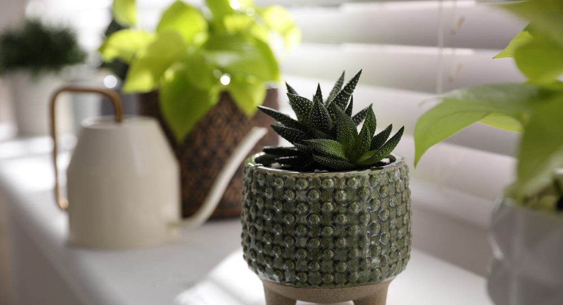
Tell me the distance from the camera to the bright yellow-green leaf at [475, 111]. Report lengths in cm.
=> 65.8 cm
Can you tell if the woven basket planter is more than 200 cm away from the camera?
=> no
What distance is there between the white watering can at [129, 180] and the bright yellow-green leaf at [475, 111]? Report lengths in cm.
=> 48.5 cm
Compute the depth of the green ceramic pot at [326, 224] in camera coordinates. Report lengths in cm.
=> 74.3 cm
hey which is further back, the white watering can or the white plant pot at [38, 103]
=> the white plant pot
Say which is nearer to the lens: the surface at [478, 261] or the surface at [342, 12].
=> the surface at [478, 261]
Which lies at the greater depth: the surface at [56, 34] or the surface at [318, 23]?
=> the surface at [56, 34]
